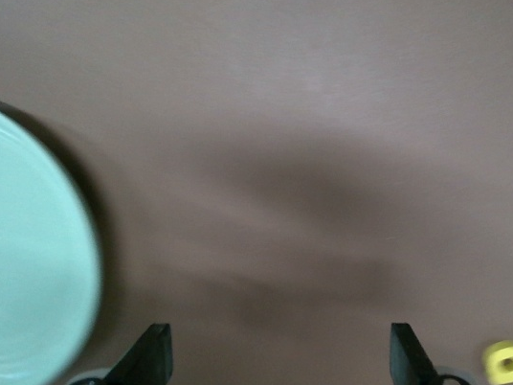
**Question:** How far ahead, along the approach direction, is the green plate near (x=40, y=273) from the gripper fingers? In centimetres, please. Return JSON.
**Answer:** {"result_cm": 6.8}

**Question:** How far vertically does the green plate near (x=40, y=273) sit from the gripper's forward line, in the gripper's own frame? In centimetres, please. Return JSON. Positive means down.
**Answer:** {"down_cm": -0.4}

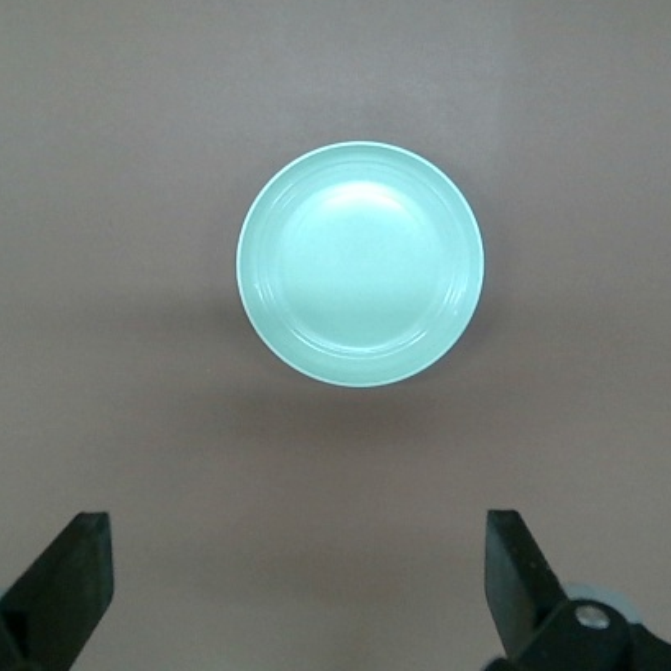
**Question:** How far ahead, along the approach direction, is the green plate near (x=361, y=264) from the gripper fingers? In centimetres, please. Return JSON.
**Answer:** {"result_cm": 37.0}

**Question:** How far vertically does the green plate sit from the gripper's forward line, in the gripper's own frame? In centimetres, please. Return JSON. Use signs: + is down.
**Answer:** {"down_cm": -4.6}

